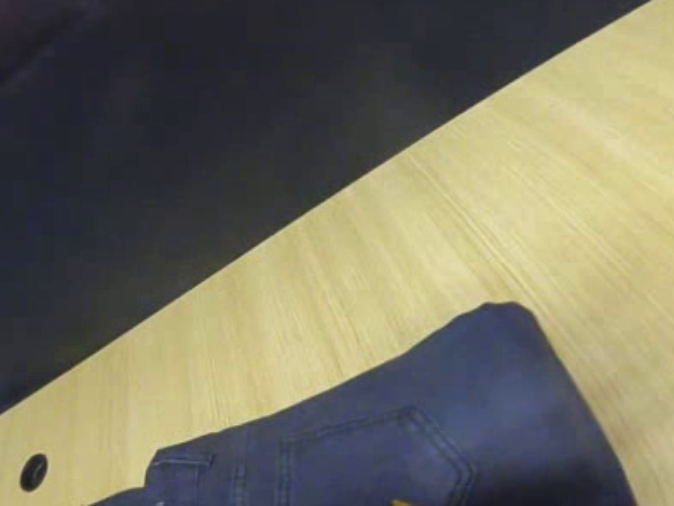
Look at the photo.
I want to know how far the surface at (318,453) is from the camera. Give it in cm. Its depth is about 31.0 cm.
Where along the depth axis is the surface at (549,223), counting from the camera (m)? Roughly 0.391 m from the viewpoint.
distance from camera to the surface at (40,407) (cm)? Estimated at 60.1 cm.
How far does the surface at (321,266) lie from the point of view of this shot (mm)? 496 mm, roughly.
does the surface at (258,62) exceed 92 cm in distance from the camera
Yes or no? No.
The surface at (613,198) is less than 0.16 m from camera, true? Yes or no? No.
